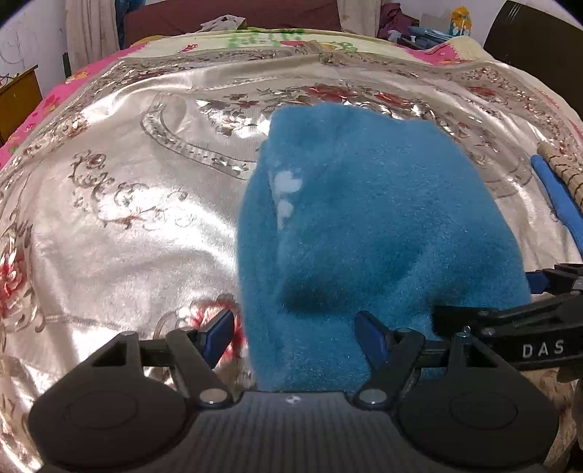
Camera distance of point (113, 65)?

0.562m

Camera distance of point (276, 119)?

0.215m

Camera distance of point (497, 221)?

0.147m

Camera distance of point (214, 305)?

0.179m

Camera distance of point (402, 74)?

0.574m

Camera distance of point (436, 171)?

0.174m

